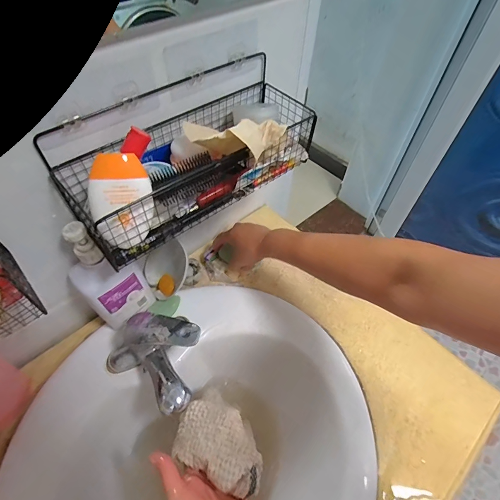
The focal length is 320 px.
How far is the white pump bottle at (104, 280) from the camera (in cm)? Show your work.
Opposite edges: (67, 223), (143, 311)
True span: about 15.9 cm
Span in pixels = sqrt((143 - 67)^2 + (311 - 223)^2) = 116 px
Depth = focal length * true span / span in pixels = 320 * 15.9 / 116 = 43.9 cm
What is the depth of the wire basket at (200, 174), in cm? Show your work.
Opposite edges: (73, 216), (286, 93)
True span: about 30.0 cm
Span in pixels = sqrt((286 - 73)^2 + (216 - 93)^2) = 246 px
Depth = focal length * true span / span in pixels = 320 * 30.0 / 246 = 39.0 cm
